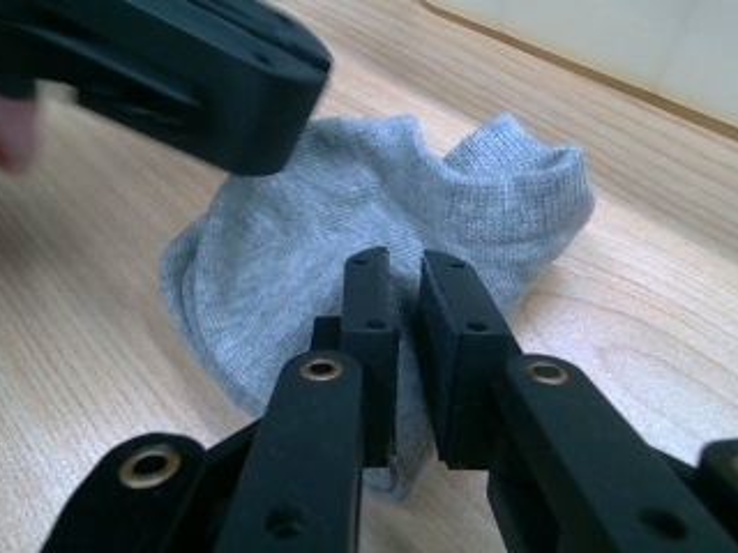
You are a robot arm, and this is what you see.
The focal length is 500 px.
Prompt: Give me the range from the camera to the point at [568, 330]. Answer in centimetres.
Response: ~11.8 centimetres.

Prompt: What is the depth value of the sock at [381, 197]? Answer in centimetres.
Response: ~10.3 centimetres.

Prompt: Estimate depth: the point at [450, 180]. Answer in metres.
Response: ~0.092 metres.

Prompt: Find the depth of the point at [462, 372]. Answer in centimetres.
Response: ~7.2 centimetres.

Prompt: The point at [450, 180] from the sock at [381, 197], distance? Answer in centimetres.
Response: ~1.6 centimetres.

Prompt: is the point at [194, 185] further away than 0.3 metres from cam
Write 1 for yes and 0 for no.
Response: 0

